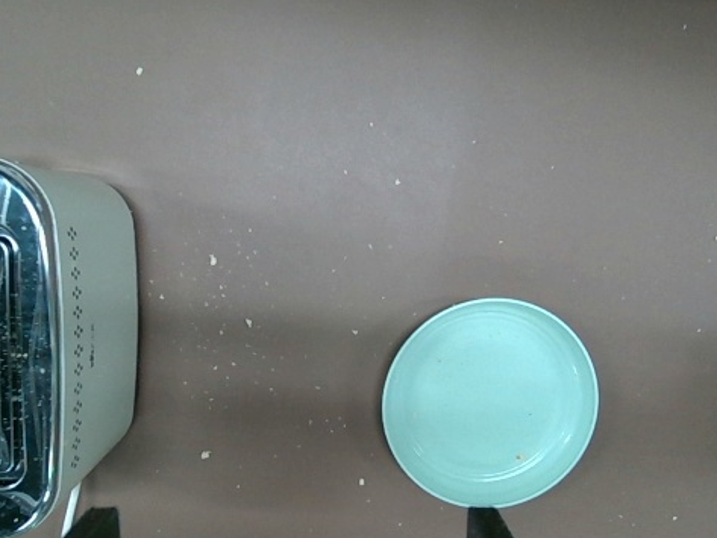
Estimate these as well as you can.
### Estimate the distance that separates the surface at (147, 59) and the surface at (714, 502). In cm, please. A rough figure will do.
Just about 68 cm.

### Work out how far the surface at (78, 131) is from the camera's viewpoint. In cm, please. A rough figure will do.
Around 51 cm.

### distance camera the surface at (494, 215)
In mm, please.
The depth is 545 mm.

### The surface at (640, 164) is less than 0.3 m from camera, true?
No

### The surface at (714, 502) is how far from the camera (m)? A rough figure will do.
Around 0.58 m.

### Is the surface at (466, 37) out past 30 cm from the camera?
Yes

